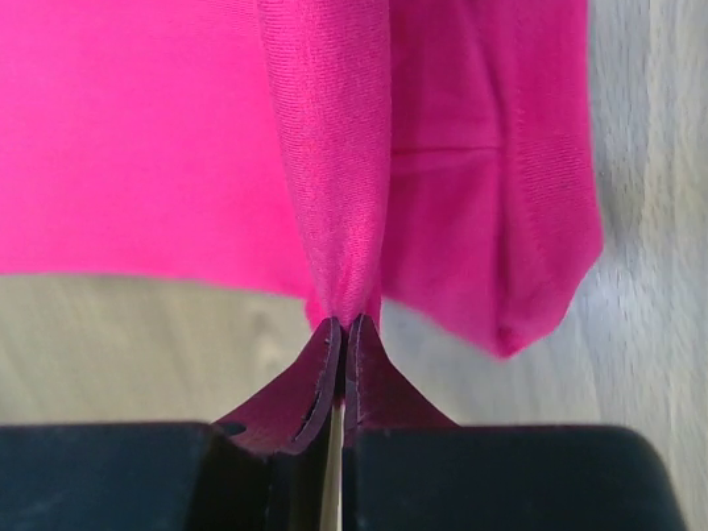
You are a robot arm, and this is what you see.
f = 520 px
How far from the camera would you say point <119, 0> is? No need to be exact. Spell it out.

seventeen centimetres

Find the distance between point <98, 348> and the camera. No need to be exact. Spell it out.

twenty-five centimetres

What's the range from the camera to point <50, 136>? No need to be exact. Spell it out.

nineteen centimetres

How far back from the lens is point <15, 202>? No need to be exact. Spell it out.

twenty-one centimetres

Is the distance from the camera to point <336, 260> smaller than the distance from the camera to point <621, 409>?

yes

